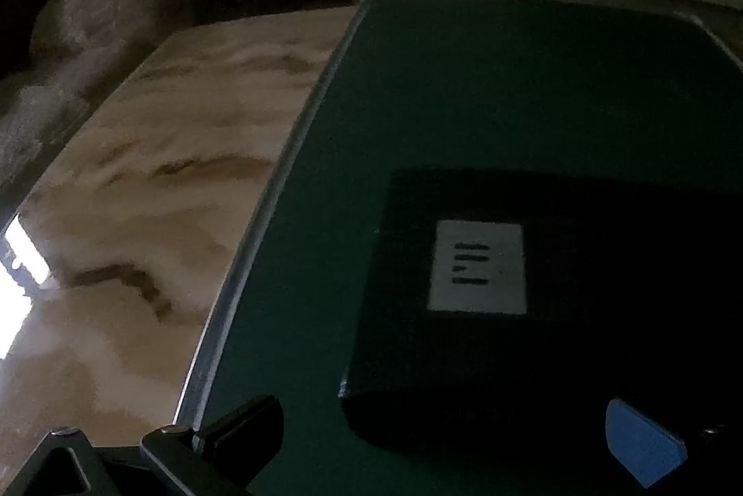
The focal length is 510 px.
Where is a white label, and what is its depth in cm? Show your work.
Position in the image: (476, 267)
Opposite edges: (432, 265), (524, 270)
Size in pixels = sqrt((524 - 432)**2 + (270 - 265)**2) = 92 px
Real size ~ 4.8 cm
Depth = focal length * real size / size in pixels = 510 * 4.8 / 92 = 26.6 cm
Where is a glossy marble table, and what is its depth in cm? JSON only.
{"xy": [114, 219], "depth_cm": 40.6}
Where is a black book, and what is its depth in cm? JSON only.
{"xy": [601, 315], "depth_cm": 24.3}
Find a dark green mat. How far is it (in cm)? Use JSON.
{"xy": [499, 78], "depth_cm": 52.2}
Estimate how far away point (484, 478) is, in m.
0.245
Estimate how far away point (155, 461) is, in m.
0.080
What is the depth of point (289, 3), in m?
1.711
